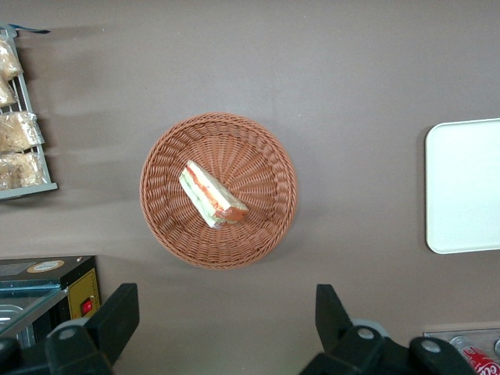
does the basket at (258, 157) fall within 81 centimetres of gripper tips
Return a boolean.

true

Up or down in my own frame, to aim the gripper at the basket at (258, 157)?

up

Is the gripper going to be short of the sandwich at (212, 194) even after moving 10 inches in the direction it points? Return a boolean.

true

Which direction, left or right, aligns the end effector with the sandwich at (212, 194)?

left

